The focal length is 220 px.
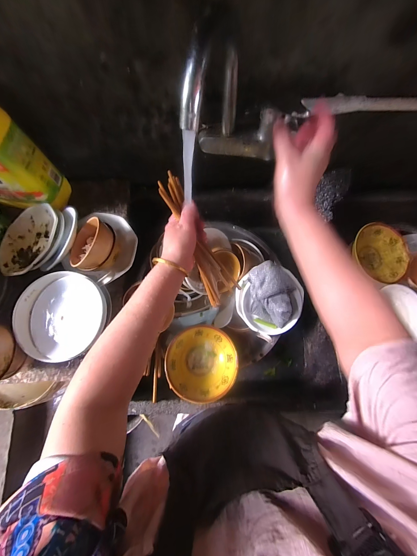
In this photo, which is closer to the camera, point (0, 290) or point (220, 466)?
point (220, 466)

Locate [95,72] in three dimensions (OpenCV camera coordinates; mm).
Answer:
(-202, -367, 392)

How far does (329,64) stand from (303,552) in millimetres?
621

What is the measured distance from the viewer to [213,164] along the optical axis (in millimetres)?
570

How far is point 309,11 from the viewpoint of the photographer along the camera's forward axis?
326mm

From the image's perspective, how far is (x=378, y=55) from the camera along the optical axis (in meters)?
0.373

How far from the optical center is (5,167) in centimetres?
40.8

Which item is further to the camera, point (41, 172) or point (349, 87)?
point (41, 172)

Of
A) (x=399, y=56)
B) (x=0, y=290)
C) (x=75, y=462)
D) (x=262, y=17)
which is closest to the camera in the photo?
(x=75, y=462)

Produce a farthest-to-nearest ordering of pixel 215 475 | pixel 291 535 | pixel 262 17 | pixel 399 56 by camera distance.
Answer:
pixel 399 56, pixel 262 17, pixel 215 475, pixel 291 535

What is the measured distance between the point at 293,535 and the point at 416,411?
14.6cm

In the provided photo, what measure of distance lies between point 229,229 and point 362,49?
423mm

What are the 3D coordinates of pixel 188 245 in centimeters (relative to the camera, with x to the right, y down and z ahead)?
(-3.0, -4.8, 32.5)

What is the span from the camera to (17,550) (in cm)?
15.7

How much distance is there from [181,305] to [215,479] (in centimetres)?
36.5

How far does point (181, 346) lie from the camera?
562 millimetres

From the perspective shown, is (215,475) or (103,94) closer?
(215,475)

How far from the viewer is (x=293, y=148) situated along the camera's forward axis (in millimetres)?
266

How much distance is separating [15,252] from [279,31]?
67.8 cm

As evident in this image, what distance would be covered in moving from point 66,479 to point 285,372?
2.013 ft

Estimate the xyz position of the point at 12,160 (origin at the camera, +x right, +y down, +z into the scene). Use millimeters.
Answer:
(-367, -220, 410)

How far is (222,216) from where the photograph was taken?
2.160 feet

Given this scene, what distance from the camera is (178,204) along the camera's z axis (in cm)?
34.7
